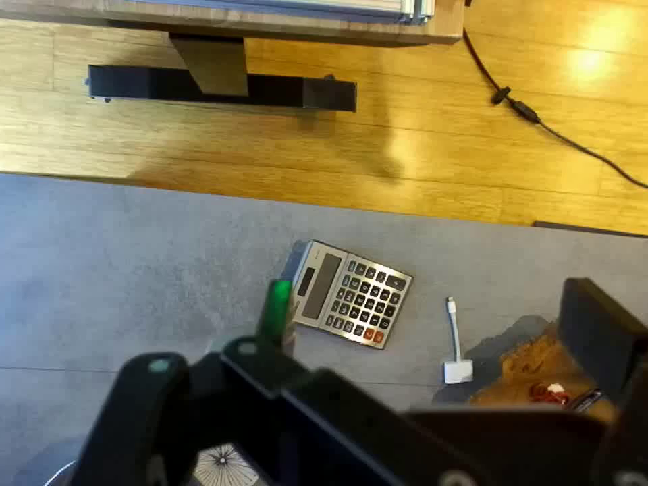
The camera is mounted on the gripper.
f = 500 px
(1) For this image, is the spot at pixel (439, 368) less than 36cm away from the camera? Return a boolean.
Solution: false
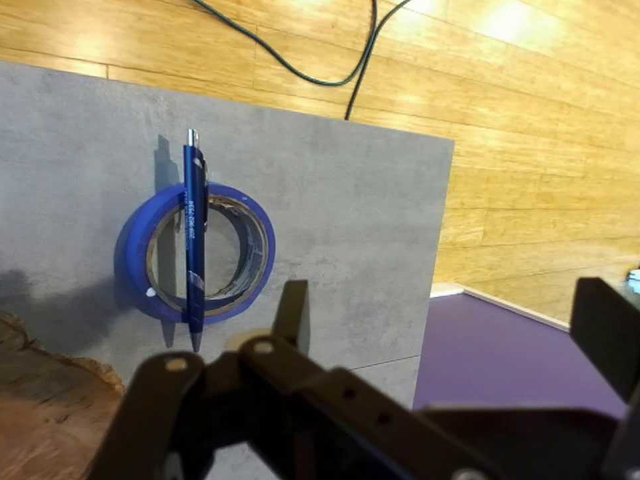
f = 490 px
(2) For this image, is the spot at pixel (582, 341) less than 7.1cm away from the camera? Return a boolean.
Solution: false
